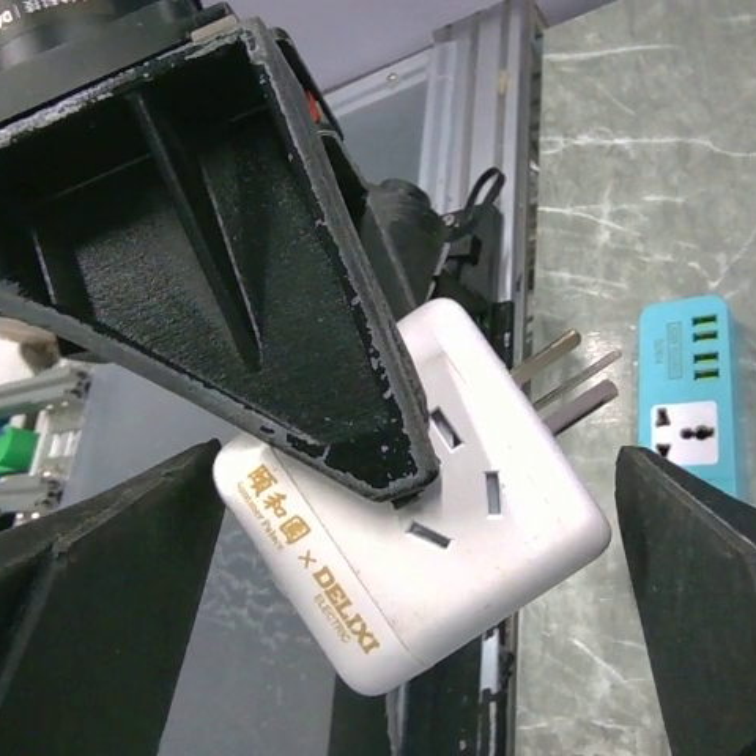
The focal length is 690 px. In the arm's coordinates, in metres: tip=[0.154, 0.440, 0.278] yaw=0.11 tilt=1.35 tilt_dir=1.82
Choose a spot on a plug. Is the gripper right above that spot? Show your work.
Plug: at (405, 575)
Where the gripper would land: (422, 460)
Offset right in the picture ~ 0.006 m, after correcting for the viewing angle (in raw pixels, the point is left of the landing spot)
Offset up in the picture ~ -0.027 m
Picture right, in the arm's axes = (cos(yaw), sin(yaw)) = (cos(0.11), sin(0.11)) = (0.994, 0.110)
Picture up, in the arm's axes = (-sin(yaw), cos(yaw)) = (-0.110, 0.994)
Move = offset right * picture right + offset up * picture up = 0.006 * (0.994, 0.110) + (-0.027) * (-0.110, 0.994) = (0.009, -0.026) m
New position = tip + move = (0.154, 0.440) + (0.009, -0.026) = (0.163, 0.414) m
Length of the move = sqrt(0.009**2 + (-0.026)**2) = 0.028 m
Lined up (within 0.02 m)? 0.028 >= 0.02, so no
